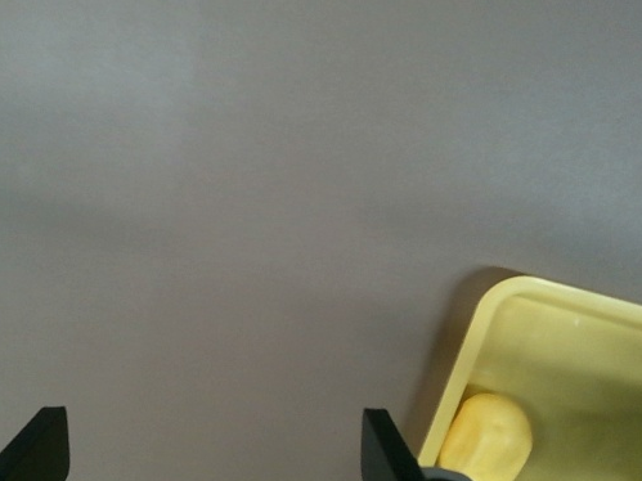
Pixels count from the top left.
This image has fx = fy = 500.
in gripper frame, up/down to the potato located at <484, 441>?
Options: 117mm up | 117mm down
117mm down
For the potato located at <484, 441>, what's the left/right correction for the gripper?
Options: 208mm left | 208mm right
208mm right
